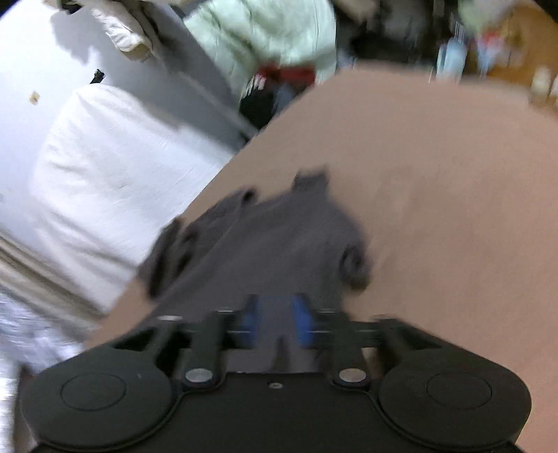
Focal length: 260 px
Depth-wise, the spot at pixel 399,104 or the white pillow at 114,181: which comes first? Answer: spot at pixel 399,104
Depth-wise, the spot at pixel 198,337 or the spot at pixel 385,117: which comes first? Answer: spot at pixel 198,337
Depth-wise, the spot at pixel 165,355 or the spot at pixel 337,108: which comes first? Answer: spot at pixel 165,355
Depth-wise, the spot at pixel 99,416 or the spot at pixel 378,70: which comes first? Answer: spot at pixel 99,416
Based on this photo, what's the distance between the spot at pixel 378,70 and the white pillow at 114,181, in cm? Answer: 80.5
